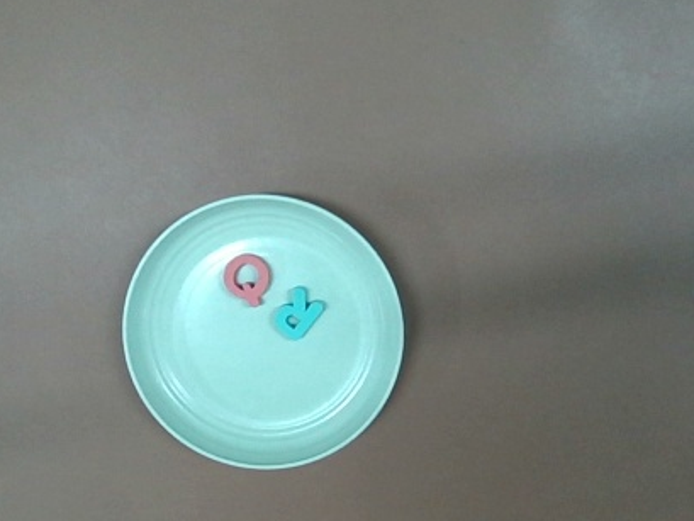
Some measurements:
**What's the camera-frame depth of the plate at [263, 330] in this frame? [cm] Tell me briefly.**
Roughly 48.6 cm from the viewpoint.

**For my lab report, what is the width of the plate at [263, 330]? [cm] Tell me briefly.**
19.9 cm, roughly.

